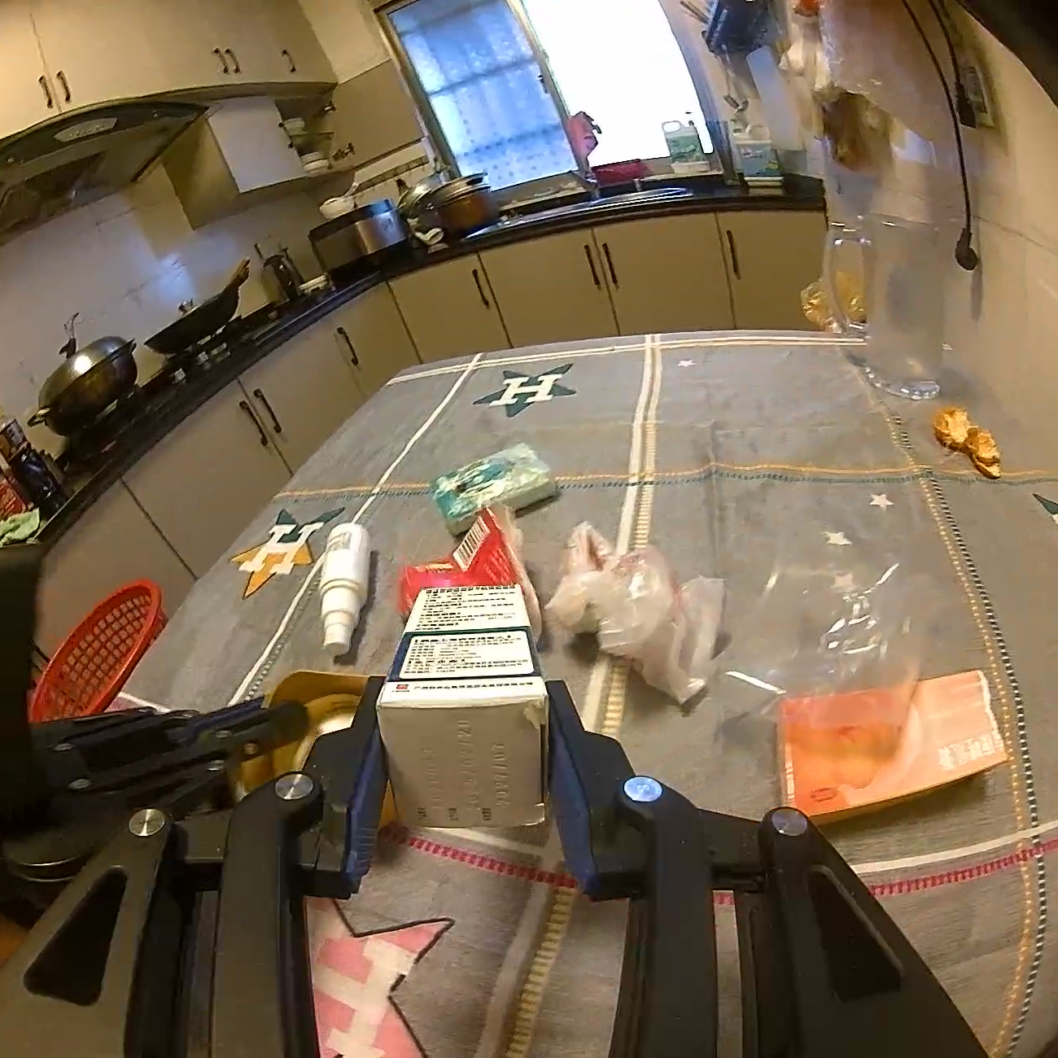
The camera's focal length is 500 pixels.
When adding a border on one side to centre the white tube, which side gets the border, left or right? left
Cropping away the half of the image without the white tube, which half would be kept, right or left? left
